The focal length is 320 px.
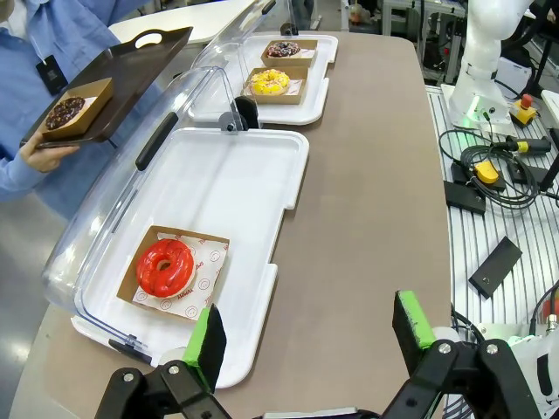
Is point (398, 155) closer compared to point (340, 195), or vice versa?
point (340, 195)

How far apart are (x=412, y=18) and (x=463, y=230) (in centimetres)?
267.2

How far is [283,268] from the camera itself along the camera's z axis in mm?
453

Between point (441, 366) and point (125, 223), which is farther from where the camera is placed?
point (125, 223)

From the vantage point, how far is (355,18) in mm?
2196

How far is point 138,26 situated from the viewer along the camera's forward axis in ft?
4.651

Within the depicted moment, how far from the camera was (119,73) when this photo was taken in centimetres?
56.9

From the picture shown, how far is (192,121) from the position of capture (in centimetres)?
67.2

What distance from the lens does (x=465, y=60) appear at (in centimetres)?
71.7

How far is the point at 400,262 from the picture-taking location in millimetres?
437

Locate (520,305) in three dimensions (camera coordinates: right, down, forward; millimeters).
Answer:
(490, 186, 492)

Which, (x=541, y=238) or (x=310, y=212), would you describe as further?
(x=541, y=238)

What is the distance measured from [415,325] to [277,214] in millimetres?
404

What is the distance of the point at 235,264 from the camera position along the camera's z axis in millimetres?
457

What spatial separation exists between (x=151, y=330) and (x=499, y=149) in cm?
90.8

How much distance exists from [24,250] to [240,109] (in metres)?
2.041

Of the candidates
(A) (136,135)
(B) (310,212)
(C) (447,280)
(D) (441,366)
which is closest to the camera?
(D) (441,366)

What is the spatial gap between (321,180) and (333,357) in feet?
0.974

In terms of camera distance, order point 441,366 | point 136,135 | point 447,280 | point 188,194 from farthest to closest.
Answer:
1. point 188,194
2. point 447,280
3. point 136,135
4. point 441,366

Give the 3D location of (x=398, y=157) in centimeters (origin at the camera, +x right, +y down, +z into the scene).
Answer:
(22.5, -10.5, 56.1)

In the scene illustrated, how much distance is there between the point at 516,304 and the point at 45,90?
1.078 metres

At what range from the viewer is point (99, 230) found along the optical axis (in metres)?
0.288

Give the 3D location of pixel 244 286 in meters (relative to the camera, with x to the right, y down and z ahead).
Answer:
(-0.049, 0.102, 0.434)
